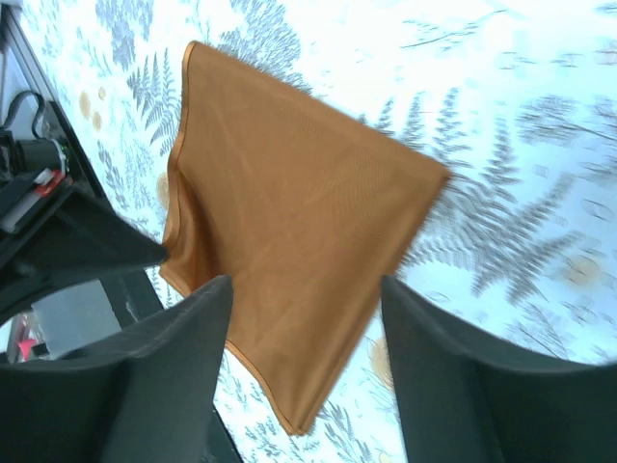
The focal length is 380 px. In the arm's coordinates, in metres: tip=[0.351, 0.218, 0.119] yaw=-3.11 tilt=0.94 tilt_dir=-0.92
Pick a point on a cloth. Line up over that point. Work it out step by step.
Cloth: at (294, 202)
Where the gripper would land: (413, 246)
Gap right in the image ≈ -0.094 m
Gap up in the image ≈ 0.023 m
Image right, in the arm's axes = (cos(yaw), sin(yaw)) = (cos(-3.11), sin(-3.11)) = (-1.000, -0.032)
Image up, in the arm's axes = (-sin(yaw), cos(yaw)) = (0.032, -1.000)
Move = gap right × image right + gap up × image up = -0.094 × (-1.000, -0.032) + 0.023 × (0.032, -1.000) = (0.095, -0.020) m
New position = tip + move = (0.351, 0.218) + (0.095, -0.020) = (0.446, 0.198) m
Distance to move = √(0.095² + (-0.020)²) = 0.097 m
Lined up before the move (within 0.02 m)? 0.097 ≥ 0.02, so no
